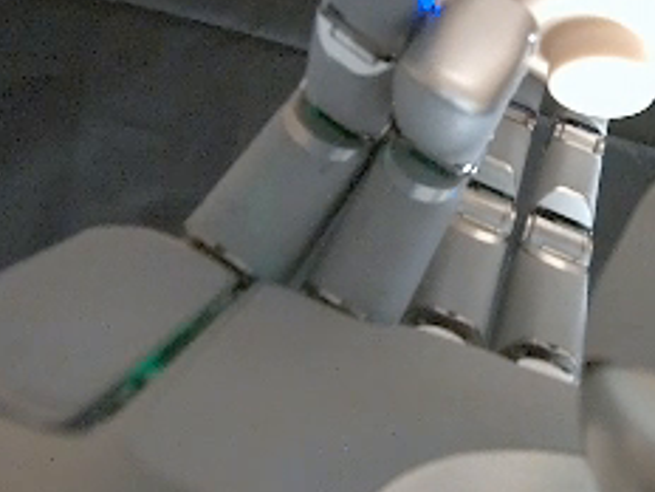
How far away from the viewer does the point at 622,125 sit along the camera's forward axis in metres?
0.605

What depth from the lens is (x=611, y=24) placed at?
0.118 m

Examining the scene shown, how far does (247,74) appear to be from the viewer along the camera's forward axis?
0.555 m

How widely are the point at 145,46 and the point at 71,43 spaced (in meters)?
0.050

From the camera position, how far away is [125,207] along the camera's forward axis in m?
0.539

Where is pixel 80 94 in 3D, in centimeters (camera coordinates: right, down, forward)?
(-18.0, -11.1, 54.4)

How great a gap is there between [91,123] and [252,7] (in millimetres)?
150

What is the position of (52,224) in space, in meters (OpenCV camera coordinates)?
(-0.193, -0.019, 0.540)

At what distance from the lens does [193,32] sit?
1.807ft

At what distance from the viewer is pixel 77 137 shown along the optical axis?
543mm

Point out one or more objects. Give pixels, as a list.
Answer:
- small cream ring (591, 18)

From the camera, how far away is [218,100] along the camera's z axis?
55.2 centimetres

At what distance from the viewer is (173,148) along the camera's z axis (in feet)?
1.792
